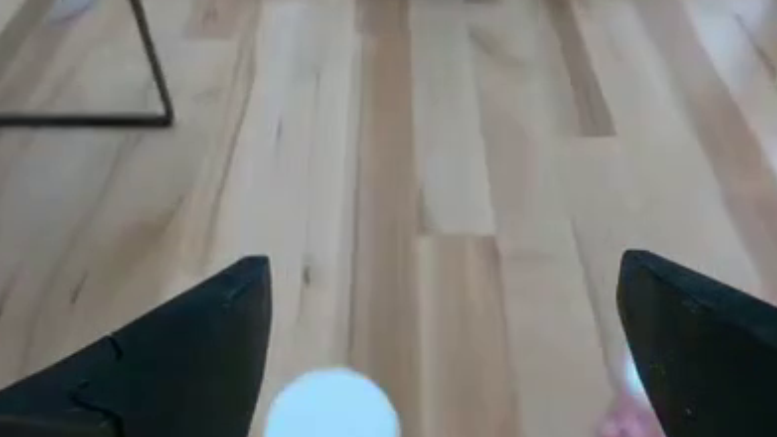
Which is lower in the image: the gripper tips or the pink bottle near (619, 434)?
the pink bottle near (619, 434)
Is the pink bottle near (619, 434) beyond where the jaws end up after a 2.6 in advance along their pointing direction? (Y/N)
Y
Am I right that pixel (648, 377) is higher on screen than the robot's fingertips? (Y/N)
N
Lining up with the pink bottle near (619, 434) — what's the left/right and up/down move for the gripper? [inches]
right: 3.5, down: 5.7
